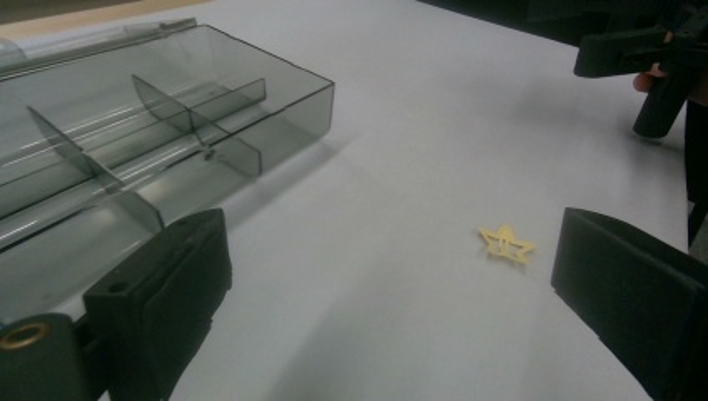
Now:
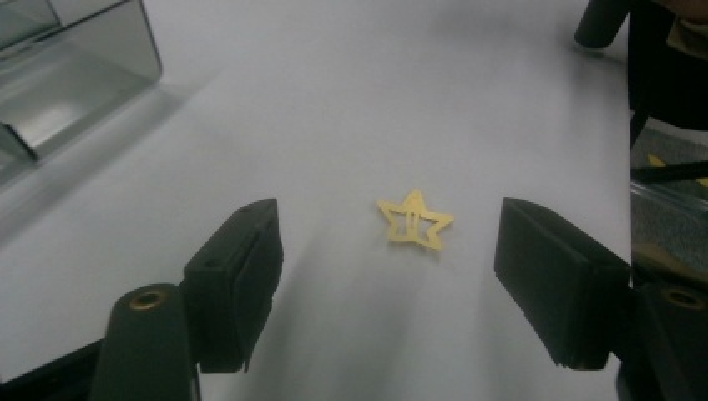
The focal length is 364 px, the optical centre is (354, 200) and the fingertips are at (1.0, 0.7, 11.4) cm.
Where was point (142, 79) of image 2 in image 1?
[313, 136]
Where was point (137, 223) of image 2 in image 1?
[315, 222]
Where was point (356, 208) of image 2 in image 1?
[462, 231]
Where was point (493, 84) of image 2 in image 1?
[564, 158]
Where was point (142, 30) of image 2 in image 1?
[327, 106]
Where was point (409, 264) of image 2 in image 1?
[502, 273]
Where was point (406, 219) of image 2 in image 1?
[499, 243]
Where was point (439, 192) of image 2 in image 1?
[525, 228]
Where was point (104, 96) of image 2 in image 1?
[290, 145]
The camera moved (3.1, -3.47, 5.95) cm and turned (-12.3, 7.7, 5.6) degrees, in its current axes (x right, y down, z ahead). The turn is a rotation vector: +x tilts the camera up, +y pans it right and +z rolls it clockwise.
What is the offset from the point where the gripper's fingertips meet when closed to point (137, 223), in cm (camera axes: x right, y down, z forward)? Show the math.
In image 1: (315, 222)
Lens distortion: small
With the camera's turn undone = (315, 222) rotated by (12.3, -7.7, -5.6) degrees = (262, 149)
Parallax in x = 262 - 137 = 125 px
Pixels from centre = 262 - 354 = -92 px
Depth = (focal length * move right - pixels from centre * move ahead) / parallax = (364 * 3.1 - (-92) * 5.95) / 125 = (1128.4 - (-547.4)) / 125 = 1675.8 / 125 = 13.4 cm
Right of the camera = (x - centre x) * depth / focal length = (137 - 354) * 13.4 / 364 = -8.0 cm
Down from the camera = (y - centre y) * depth / focal length = (223 - 200) * 13.4 / 364 = 0.8 cm
From the fingertips = (right, down, depth) - fingertips = (-8.0, 0.8, 13.4) - (1.0, 0.7, 11.4) = (-9.0, 0.1, 2.0) cm
If I closed now, would that point be between the fingertips? no
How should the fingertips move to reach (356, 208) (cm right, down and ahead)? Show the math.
In image 1: (462, 231)
Lens distortion: small
With the camera's turn undone = (462, 231) rotated by (12.3, -7.7, -5.6) degrees = (410, 145)
Parallax in y = 145 - 208 = -63 px
Pixels from centre = 145 - 200 = -55 px
Depth = (focal length * move down - pixels from centre * move ahead) / parallax = (364 * (-3.47) - (-55) * 5.95) / (-63) = (-1263.08 - (-327.25)) / (-63) = -935.83 / (-63) = 14.9 cm
Right of the camera = (x - centre x) * depth / focal length = (356 - 354) * 14.9 / 364 = 0.1 cm
Down from the camera = (y - centre y) * depth / focal length = (208 - 200) * 14.9 / 364 = 0.3 cm
From the fingertips = (right, down, depth) - fingertips = (0.1, 0.3, 14.9) - (1.0, 0.7, 11.4) = (-0.9, -0.4, 3.5) cm
If I closed now, would that point be between the fingertips? no
